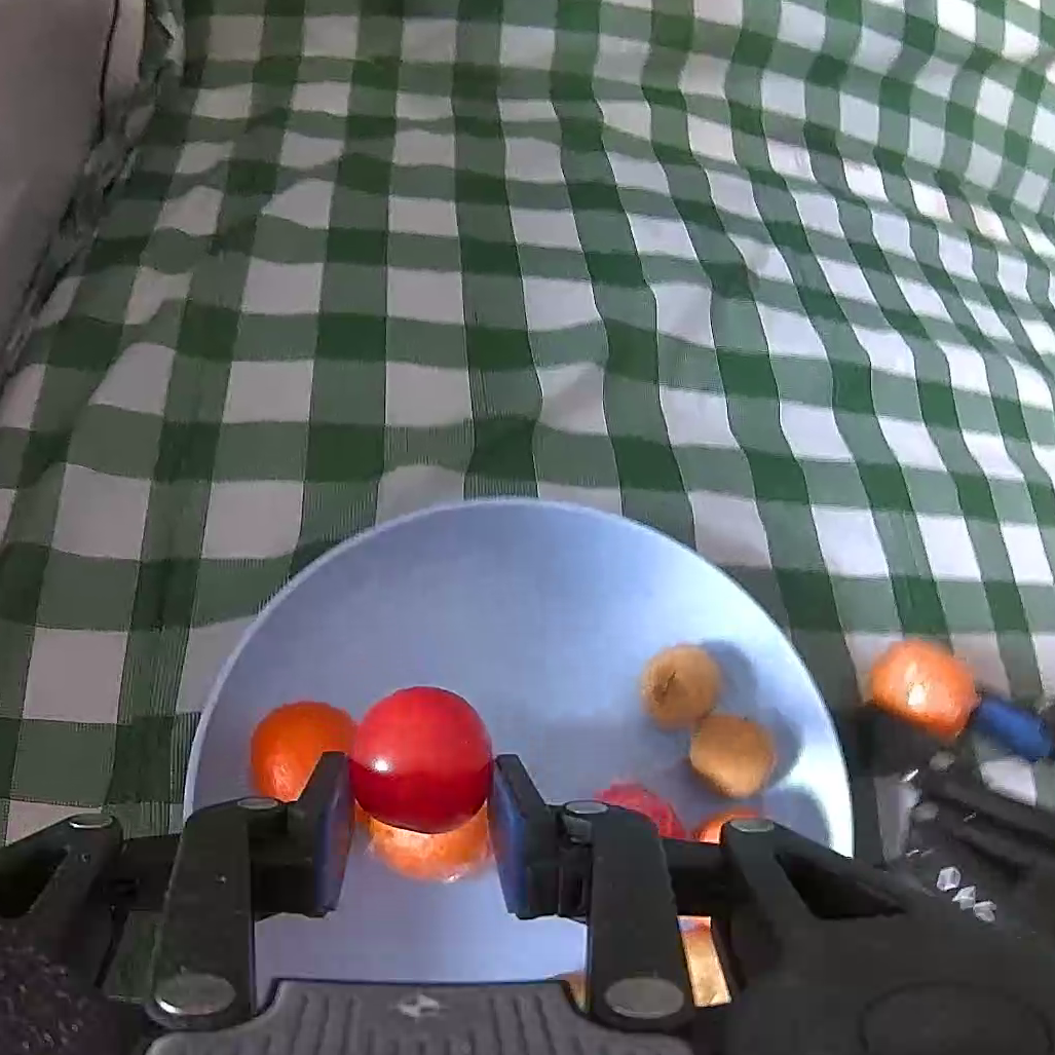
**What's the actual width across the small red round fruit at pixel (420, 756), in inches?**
Roughly 1.0 inches.

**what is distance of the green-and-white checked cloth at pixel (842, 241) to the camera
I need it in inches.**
Close to 14.8 inches.

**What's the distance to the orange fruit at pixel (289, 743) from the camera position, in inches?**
I'd estimate 7.5 inches.

